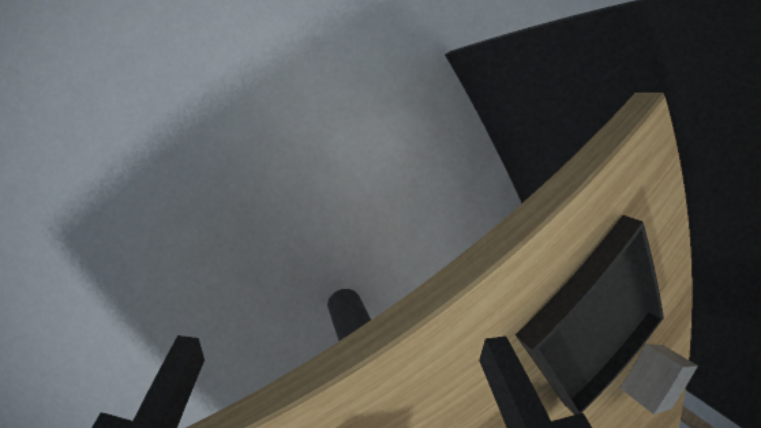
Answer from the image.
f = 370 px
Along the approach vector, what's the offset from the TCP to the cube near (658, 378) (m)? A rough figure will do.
0.04 metres
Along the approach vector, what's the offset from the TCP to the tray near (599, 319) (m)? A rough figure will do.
0.06 metres
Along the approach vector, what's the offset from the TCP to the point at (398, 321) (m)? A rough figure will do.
0.05 metres
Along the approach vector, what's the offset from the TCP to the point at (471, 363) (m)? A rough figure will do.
0.04 metres
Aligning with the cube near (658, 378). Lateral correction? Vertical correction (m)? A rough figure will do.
0.26 metres right / 0.12 metres down
